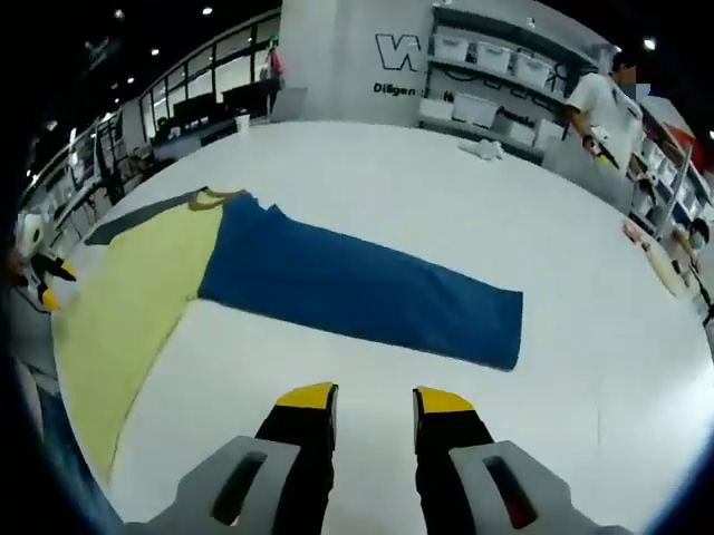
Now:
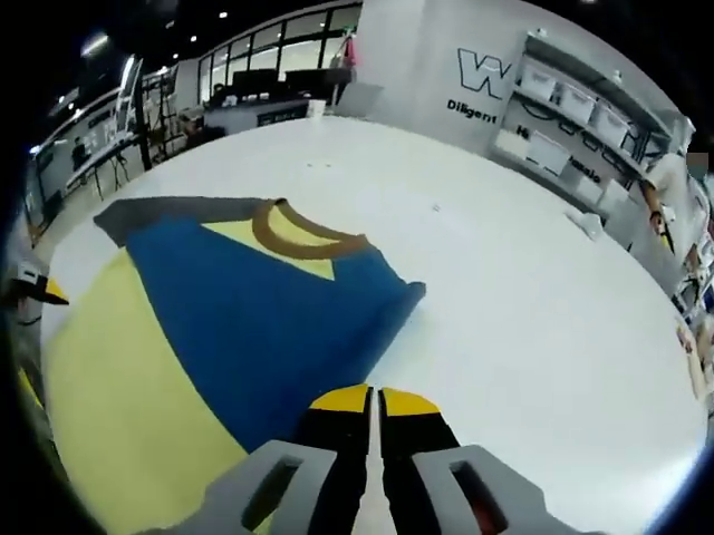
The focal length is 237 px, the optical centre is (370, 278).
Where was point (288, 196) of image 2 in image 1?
[209, 185]
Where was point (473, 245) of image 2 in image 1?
[321, 178]
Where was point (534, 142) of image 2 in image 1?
[458, 102]
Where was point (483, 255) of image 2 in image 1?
[326, 181]
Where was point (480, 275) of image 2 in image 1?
[316, 191]
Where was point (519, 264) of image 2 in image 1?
[359, 180]
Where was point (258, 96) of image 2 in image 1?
[199, 122]
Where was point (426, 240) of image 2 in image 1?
[285, 183]
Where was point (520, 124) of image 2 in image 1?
[446, 90]
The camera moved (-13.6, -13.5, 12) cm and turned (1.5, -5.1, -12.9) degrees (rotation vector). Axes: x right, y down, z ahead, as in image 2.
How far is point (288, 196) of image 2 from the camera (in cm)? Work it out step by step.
In image 1: (209, 185)
Lens distortion: too large to triangulate
Depth ≈ 29.1 cm
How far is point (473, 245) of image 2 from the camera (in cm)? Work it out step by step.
In image 1: (321, 178)
Lens distortion: too large to triangulate
Depth ≈ 26.8 cm
